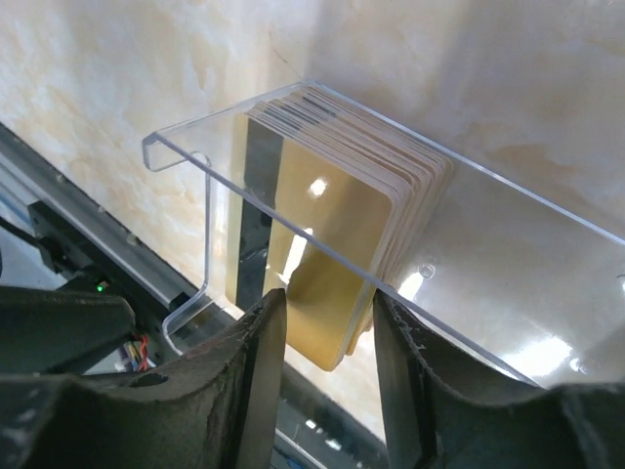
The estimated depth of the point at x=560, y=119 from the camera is 4.0 inches.
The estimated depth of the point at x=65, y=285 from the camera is 12.7 inches.
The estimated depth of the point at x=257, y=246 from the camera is 5.7 inches.
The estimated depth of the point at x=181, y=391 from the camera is 2.6 inches.
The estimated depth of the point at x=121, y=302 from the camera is 5.8 inches.
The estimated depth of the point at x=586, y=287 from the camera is 4.7 inches.
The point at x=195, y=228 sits 9.2 inches from the camera.
